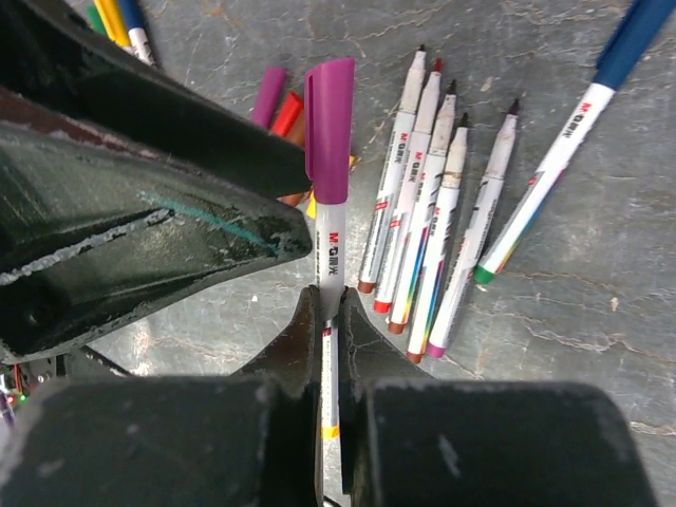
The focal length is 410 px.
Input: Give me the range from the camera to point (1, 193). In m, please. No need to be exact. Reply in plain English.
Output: The camera sees point (1, 193) at a depth of 0.08 m.
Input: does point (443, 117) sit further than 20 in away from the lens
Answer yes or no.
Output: no
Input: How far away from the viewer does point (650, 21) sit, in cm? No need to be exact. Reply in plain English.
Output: The estimated depth of point (650, 21) from the camera is 16 cm.
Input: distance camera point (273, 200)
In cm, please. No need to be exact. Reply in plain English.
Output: The estimated depth of point (273, 200) from the camera is 10 cm.
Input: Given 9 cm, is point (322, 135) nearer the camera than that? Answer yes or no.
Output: no
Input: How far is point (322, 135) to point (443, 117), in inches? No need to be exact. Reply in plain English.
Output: The 3D distance between point (322, 135) and point (443, 117) comes to 4 in.
